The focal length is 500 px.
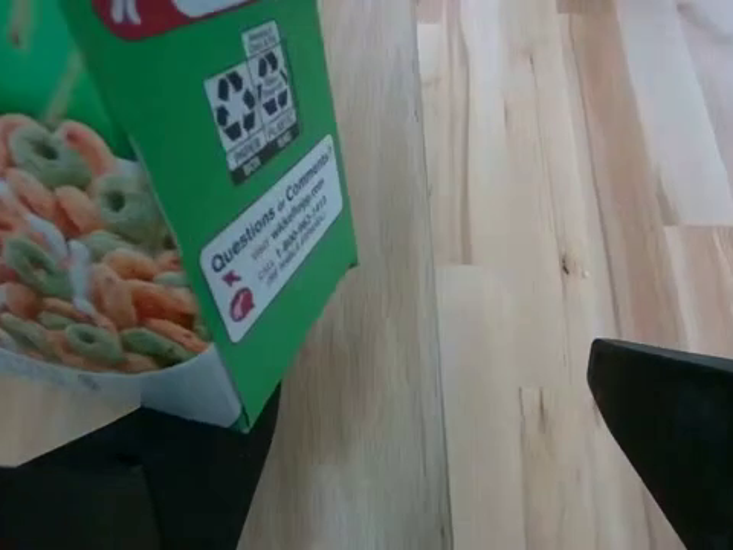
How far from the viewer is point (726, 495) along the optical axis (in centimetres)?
6.7

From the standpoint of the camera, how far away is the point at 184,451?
6.9 cm

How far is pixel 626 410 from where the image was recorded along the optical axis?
90 millimetres

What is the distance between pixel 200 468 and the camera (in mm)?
72

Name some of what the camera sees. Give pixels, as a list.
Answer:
- tilted green box (156, 199)

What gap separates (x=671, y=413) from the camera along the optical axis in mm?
78

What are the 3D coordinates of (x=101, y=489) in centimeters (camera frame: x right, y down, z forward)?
(-2.8, 2.3, 5.3)

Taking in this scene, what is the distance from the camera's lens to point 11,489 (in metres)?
0.042

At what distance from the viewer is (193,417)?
0.076m

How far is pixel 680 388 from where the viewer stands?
7.6 centimetres
